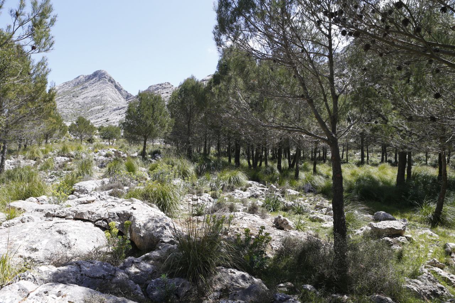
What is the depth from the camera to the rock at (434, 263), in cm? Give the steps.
Edge pixels: (426, 261), (445, 266)
Real span parallel to the image plane ≈ 36.3 cm
Span in pixels = √((445 − 426)² + (266 − 261)²) = 20 px
Focal length ≈ 240 px
Distance = focal length × real span ÷ span in pixels = 240 × 36.3 ÷ 20 = 435.6 cm
